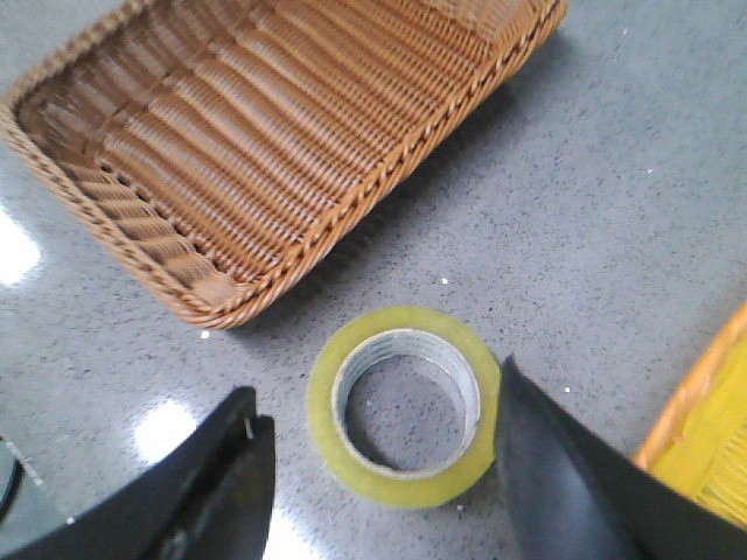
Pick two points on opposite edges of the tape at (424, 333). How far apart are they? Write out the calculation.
Actual span ≈ 10.7 cm
Edge pixels: (395, 507), (408, 306)
Span in the image = √((408 − 395)² + (507 − 306)²) = 201 px
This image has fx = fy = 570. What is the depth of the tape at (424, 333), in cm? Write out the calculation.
Distance = focal length × actual span / span in the image = 570 × 10.7 / 201 = 30.3 cm
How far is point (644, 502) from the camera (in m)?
0.070
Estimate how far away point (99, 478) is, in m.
0.352
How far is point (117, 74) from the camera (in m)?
0.424
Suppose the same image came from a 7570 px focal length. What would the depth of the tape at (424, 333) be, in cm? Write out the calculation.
Distance = focal length × actual span / span in the image = 7570 × 10.7 / 201 = 403.0 cm
